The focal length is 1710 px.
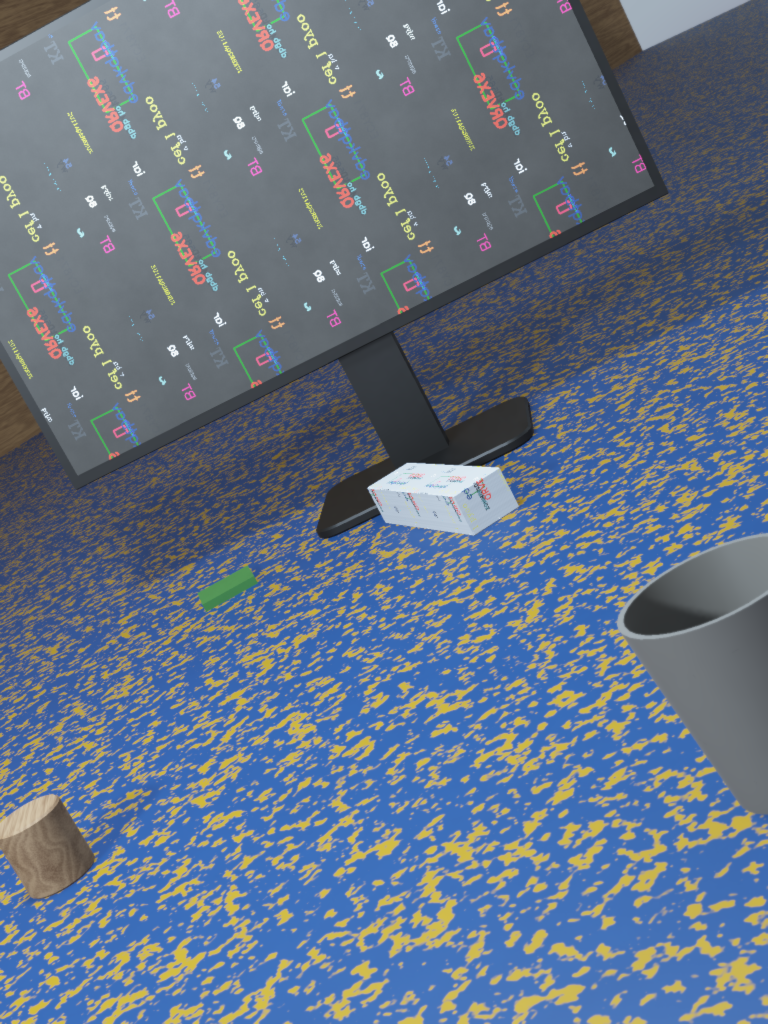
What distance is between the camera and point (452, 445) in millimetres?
1613

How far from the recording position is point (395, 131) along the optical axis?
152.8 cm

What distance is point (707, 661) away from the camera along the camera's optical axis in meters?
0.688

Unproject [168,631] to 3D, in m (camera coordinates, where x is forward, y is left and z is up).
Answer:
(1.530, 0.193, -0.107)

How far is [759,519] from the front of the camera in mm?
1056

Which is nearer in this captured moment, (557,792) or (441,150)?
(557,792)

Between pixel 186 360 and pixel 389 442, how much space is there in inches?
8.08

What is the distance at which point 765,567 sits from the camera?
74.6cm

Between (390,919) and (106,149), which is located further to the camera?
(106,149)

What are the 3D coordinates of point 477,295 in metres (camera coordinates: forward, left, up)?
(2.483, -0.136, 0.315)

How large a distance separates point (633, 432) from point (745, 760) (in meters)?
0.696

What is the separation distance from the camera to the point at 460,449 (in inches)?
62.25

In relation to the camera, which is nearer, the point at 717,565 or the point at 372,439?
the point at 717,565

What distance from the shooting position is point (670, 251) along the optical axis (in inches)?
80.72

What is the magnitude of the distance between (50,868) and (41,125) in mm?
759

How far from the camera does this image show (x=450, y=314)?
8.011 ft

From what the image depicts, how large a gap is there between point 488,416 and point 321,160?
0.974ft
